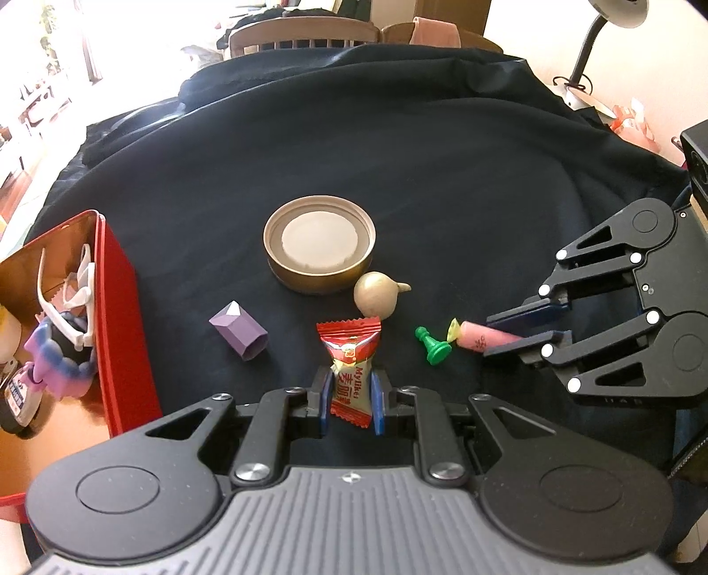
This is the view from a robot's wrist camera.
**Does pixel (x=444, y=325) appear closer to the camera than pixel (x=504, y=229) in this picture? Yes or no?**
Yes

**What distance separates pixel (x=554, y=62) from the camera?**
Measured from the camera, pixel (x=554, y=62) is 0.704 m away.

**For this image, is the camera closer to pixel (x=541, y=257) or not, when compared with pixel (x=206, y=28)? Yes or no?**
Yes

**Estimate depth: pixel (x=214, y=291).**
The camera sees pixel (x=214, y=291) at a depth of 0.220 m.

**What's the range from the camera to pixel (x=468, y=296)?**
Pixel (x=468, y=296) sits 0.229 m from the camera.

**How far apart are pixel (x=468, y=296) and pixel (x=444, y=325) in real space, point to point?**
The 3D distance between pixel (x=468, y=296) and pixel (x=444, y=325) comes to 0.034 m.

